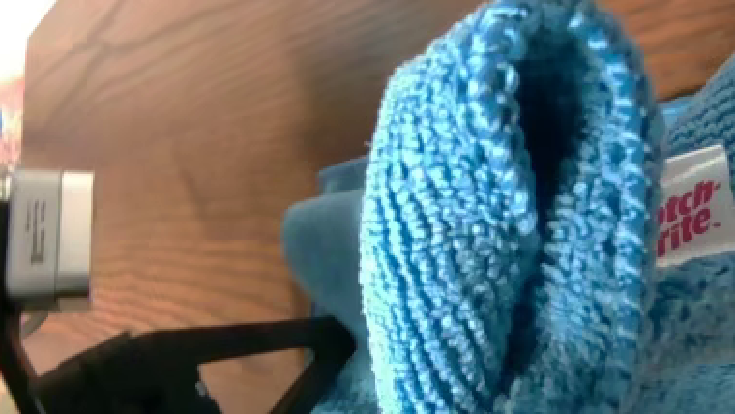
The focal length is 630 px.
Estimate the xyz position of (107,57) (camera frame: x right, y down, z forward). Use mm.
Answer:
(-212, -124, 551)

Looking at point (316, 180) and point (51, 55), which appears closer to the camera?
point (316, 180)

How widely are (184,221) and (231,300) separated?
0.08 meters

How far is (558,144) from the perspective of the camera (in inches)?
3.16

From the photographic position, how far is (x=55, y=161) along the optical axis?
0.68 metres

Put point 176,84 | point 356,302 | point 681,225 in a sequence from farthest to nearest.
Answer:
point 176,84 → point 356,302 → point 681,225

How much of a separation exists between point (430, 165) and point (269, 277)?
0.25 m

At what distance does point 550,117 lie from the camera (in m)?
0.08

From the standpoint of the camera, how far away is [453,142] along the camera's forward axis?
0.254 feet

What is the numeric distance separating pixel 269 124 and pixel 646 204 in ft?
0.88

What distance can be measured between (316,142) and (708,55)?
0.18 meters

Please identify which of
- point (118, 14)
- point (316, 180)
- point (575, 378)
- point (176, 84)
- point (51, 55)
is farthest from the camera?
point (51, 55)

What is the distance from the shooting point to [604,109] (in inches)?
2.96

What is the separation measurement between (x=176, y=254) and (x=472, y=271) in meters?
0.36

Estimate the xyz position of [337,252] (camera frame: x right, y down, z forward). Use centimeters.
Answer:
(-1.0, 1.7, 23.9)

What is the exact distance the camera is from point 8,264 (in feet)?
0.67

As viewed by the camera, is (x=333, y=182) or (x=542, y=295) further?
(x=333, y=182)

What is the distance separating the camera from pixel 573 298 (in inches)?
2.95

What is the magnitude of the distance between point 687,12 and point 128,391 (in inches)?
7.32

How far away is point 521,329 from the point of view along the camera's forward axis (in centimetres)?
7.8

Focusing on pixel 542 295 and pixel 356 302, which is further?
pixel 356 302

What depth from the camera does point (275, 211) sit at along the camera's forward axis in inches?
12.39

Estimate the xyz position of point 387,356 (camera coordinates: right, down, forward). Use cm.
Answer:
(0.3, 1.9, 8.0)
